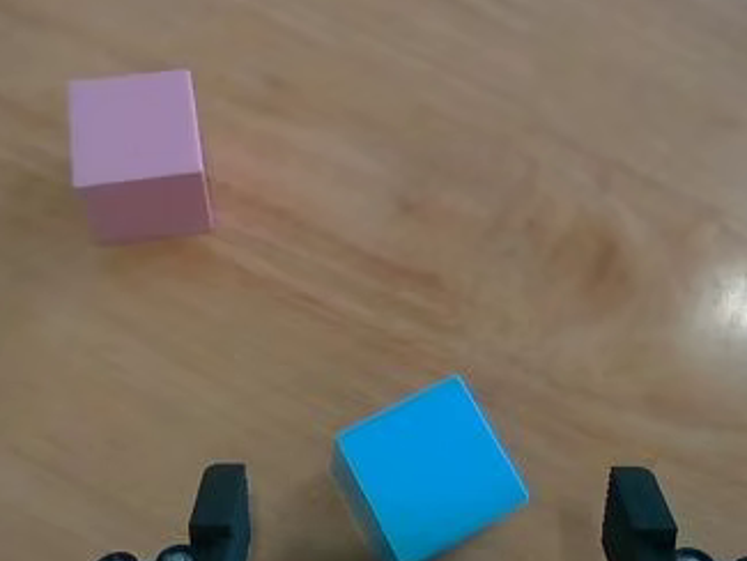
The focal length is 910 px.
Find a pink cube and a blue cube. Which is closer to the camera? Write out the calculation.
Pink cube: at (139, 155), depth ≈ 20.9 cm
Blue cube: at (430, 470), depth ≈ 18.2 cm
Depths: 18.2 < 20.9
Answer: blue cube
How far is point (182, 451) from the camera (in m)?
0.212
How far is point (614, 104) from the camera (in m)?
0.264
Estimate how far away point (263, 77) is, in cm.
25.8
